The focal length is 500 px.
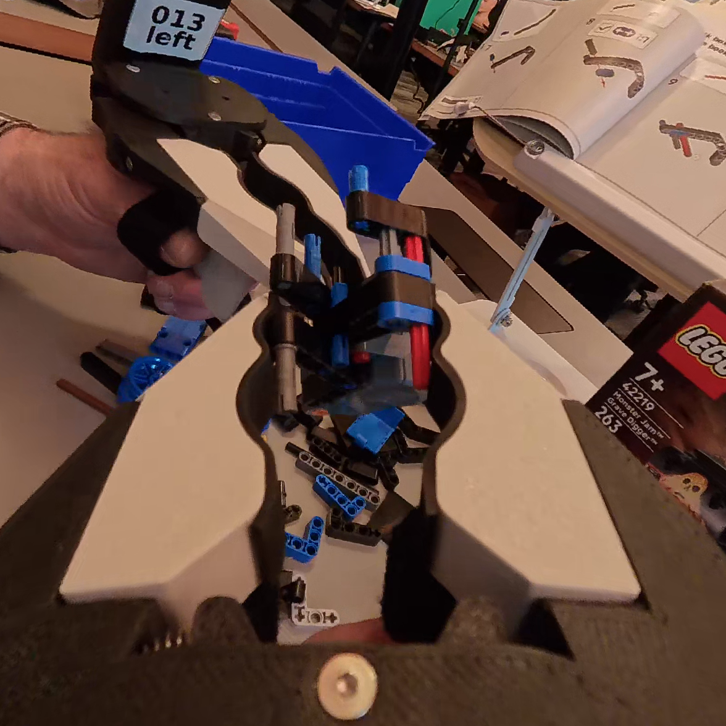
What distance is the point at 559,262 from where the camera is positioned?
7.318 feet

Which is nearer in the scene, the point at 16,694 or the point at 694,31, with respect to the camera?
the point at 16,694

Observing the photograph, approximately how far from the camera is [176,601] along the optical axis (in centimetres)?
6.4

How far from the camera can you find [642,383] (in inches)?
9.14

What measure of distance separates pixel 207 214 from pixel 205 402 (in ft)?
0.357

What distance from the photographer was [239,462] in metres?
0.080

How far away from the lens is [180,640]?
6.7 cm

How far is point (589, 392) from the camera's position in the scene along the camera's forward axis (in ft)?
1.564

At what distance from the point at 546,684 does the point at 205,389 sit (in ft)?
0.227

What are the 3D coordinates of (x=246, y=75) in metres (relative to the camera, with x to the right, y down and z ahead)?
(-0.138, -0.340, 0.569)

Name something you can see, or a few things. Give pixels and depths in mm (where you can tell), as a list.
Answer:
- open instruction booklet (722, 109): 325 mm
- white sticker (174, 29): 213 mm
- blue bin (325, 115)

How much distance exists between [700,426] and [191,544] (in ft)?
0.729

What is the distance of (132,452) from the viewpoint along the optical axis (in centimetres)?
8.1

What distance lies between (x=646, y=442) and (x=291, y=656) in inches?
8.96

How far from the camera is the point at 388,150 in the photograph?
0.508 m

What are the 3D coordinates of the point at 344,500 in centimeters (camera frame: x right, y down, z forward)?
(-1.1, 7.8, 28.8)
